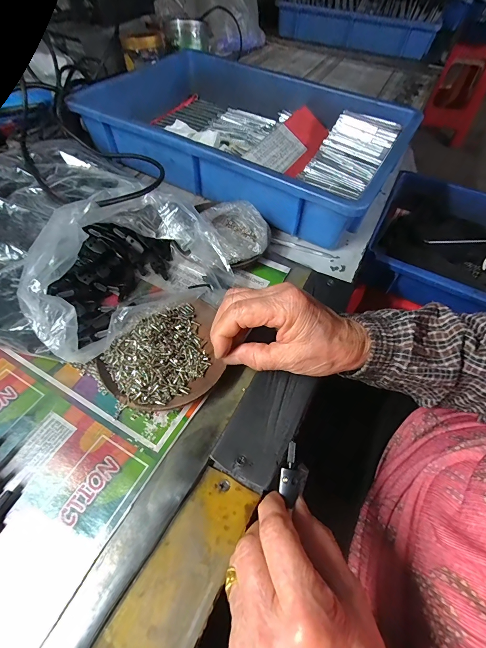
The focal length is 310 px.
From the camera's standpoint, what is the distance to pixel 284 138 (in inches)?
18.40

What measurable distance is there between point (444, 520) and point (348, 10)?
1.20 m

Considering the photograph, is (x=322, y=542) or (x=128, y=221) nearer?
(x=322, y=542)

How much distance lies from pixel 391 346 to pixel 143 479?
0.22 meters

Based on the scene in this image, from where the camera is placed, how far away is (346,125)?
0.47 metres

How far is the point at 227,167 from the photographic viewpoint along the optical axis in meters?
0.36

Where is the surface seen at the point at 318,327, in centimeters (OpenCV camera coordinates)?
(5.5, 0.2, 22.3)

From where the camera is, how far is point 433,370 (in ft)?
0.83

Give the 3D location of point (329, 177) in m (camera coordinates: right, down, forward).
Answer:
(0.121, -0.206, 0.432)

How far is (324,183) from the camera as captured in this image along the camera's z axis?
0.42 m

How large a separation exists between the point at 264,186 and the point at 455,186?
0.46 meters

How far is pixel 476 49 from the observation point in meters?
1.70

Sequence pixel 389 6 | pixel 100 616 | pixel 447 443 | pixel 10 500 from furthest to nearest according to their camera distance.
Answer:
pixel 389 6, pixel 447 443, pixel 10 500, pixel 100 616

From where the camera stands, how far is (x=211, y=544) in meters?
0.21

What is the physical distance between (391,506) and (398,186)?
59.3 centimetres

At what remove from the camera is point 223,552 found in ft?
0.68

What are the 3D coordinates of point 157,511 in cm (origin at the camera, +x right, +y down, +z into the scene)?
(-6.0, 13.0, 21.3)

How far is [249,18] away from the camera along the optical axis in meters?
0.80

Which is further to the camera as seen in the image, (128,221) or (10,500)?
(128,221)

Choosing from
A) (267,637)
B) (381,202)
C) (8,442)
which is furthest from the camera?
(381,202)

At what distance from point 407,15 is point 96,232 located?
104.6cm

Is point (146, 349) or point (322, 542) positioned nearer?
point (322, 542)

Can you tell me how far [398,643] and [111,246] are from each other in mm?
433
